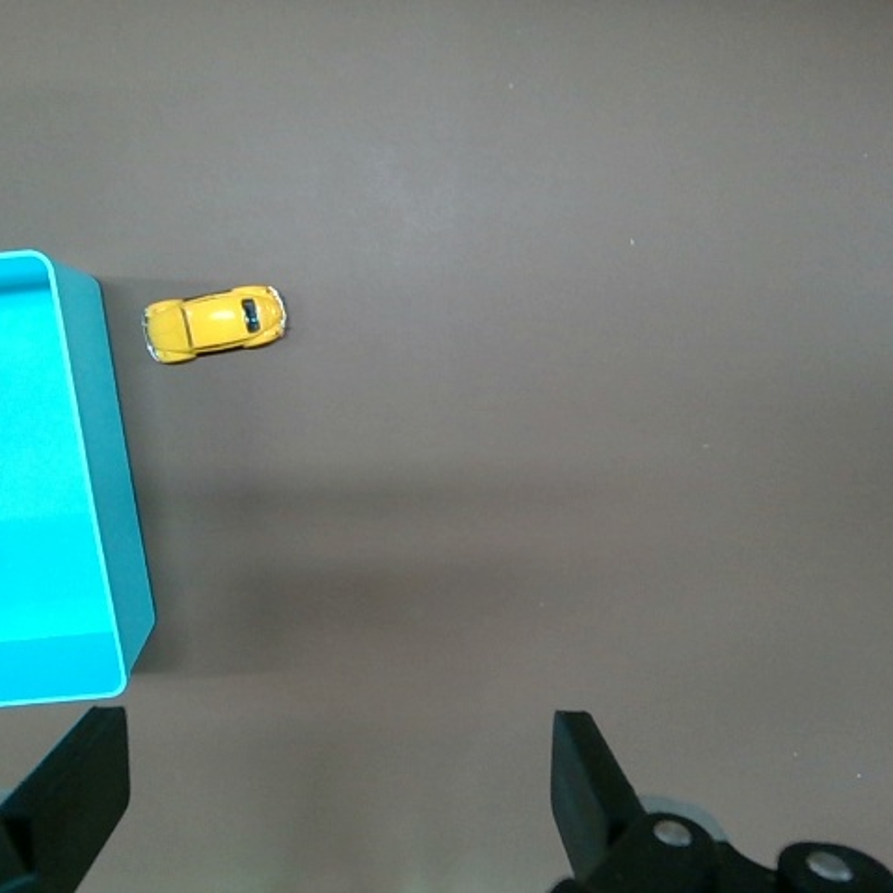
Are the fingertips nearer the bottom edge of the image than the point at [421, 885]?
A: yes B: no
B
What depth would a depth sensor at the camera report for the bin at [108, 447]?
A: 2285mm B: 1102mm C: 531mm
C
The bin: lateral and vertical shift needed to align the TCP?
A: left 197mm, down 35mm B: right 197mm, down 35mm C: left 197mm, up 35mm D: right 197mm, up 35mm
C
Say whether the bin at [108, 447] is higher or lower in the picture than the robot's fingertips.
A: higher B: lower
A
